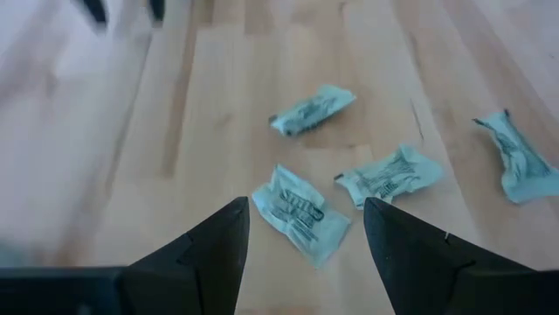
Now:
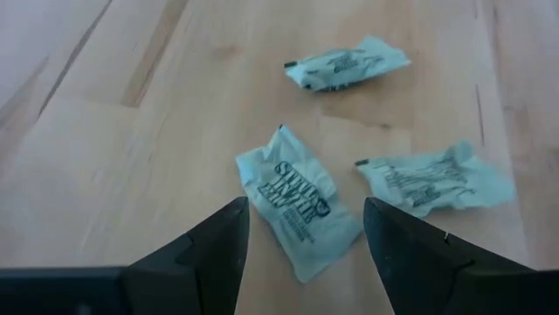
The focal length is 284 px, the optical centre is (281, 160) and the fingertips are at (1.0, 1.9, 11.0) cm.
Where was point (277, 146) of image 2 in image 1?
[277, 180]
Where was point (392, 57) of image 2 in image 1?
[343, 96]
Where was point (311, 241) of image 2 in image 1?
[316, 240]
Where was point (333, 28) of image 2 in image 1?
[297, 83]
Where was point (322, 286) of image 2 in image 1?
[328, 272]
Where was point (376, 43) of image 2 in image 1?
[330, 89]
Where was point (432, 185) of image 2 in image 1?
[390, 180]
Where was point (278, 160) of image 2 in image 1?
[280, 189]
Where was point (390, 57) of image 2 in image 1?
[342, 96]
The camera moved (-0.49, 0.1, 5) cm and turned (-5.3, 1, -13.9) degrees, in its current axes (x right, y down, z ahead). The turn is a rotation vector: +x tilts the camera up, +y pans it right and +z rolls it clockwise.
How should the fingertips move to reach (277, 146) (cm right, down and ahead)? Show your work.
Match in image 1: (277, 180)
Lens distortion: small
Without the rotation = (277, 180) rotated by (5.3, -1, 13.9) degrees = (271, 152)
Parallax in x = 271 - 277 = -6 px, too small to triangulate
Depth ~ 12.2 cm
Right of the camera = (x - centre x) * depth / focal length = (277 - 281) * 12.2 / 284 = -0.2 cm
Down from the camera = (y - centre y) * depth / focal length = (146 - 160) * 12.2 / 284 = -0.6 cm
From the fingertips = (right, down, depth) - fingertips = (-0.2, -0.6, 12.2) - (1.0, 1.9, 11.0) = (-1.2, -2.5, 1.2) cm
Would closing now pinch that exact spot? no
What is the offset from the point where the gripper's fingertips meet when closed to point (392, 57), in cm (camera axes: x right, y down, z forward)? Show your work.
Match in image 1: (343, 96)
Lens distortion: small
Without the rotation = (343, 96) rotated by (5.3, -1, 13.9) degrees = (356, 85)
Parallax in x = 356 - 392 = -36 px
Pixels from centre = 356 - 281 = 75 px
Depth = (focal length * move right - pixels from centre * move ahead) / parallax = (284 * (-0.49) - 75 * 5) / (-36) = (-139.16 - 375) / (-36) = -514.16 / (-36) = 14.3 cm
Right of the camera = (x - centre x) * depth / focal length = (392 - 281) * 14.3 / 284 = 5.6 cm
Down from the camera = (y - centre y) * depth / focal length = (57 - 160) * 14.3 / 284 = -5.2 cm
From the fingertips = (right, down, depth) - fingertips = (5.6, -5.2, 14.3) - (1.0, 1.9, 11.0) = (4.6, -7.1, 3.3) cm
Would closing now pinch that exact spot? no
